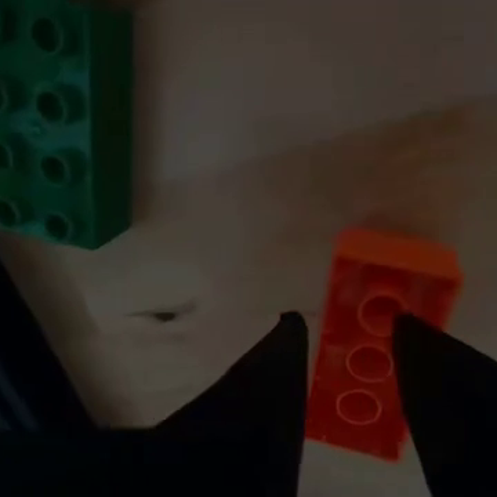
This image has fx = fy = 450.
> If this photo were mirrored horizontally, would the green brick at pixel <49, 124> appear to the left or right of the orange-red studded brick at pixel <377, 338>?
Right.
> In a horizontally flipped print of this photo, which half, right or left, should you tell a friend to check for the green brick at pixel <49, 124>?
Right.
